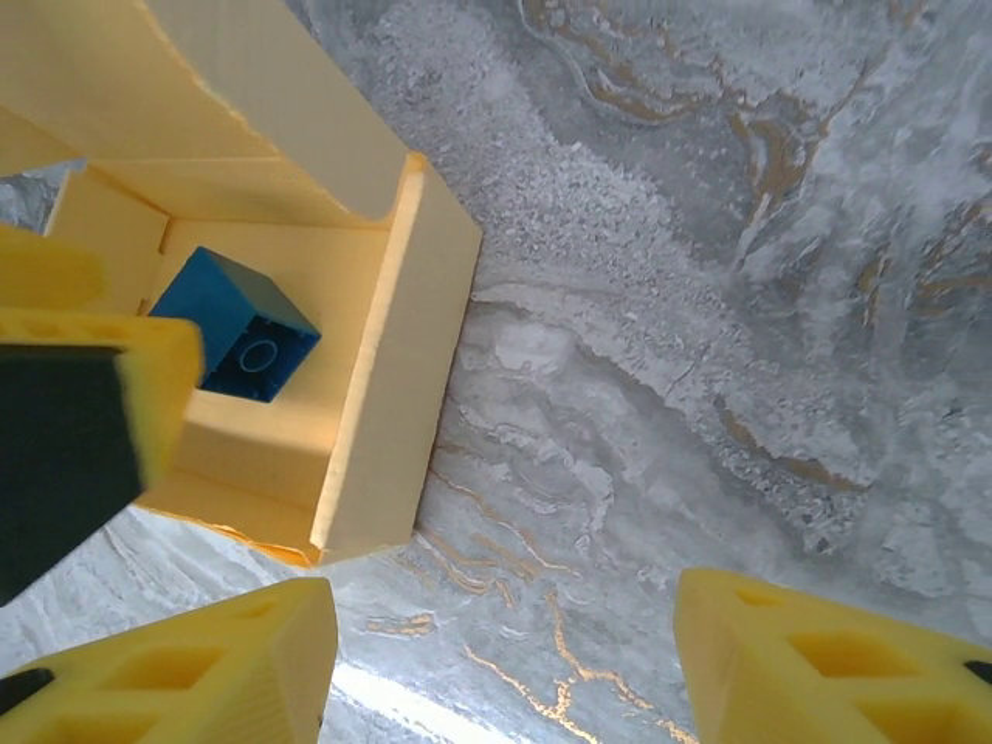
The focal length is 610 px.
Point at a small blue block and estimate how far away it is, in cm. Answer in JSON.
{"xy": [256, 334], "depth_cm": 19.4}
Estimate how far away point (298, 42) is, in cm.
11.3
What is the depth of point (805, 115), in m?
0.163
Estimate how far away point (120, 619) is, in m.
0.228
